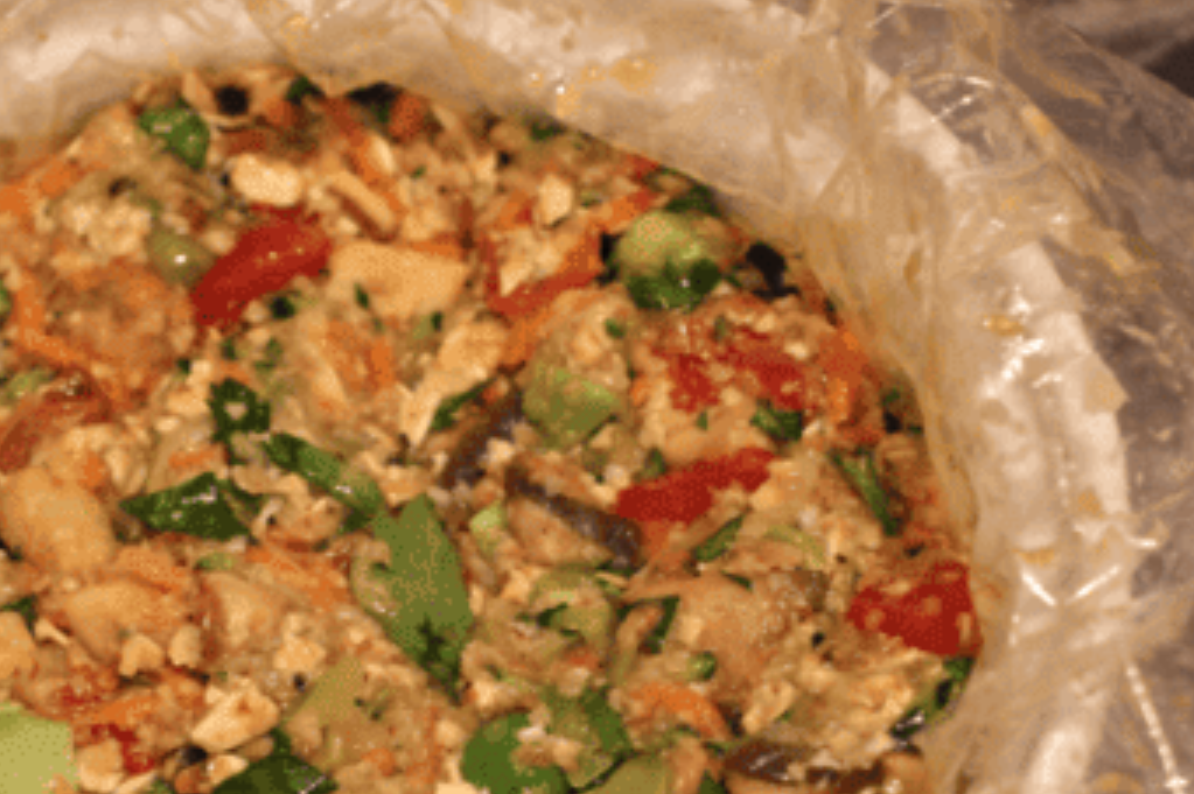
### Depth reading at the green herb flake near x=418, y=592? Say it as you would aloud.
two hundred nine millimetres

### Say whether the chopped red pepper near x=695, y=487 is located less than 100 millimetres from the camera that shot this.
no

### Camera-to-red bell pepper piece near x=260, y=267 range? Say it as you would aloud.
two hundred eighteen millimetres

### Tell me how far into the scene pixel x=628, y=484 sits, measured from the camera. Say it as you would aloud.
two hundred twelve millimetres

